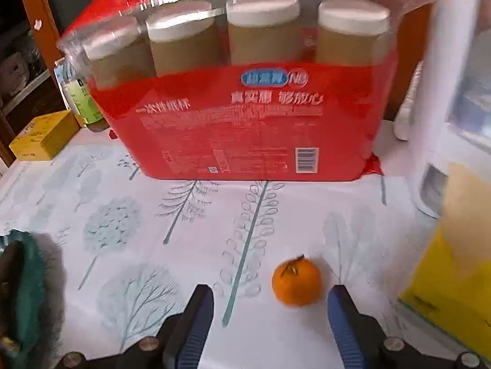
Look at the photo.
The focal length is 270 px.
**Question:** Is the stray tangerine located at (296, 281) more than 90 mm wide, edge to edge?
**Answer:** no

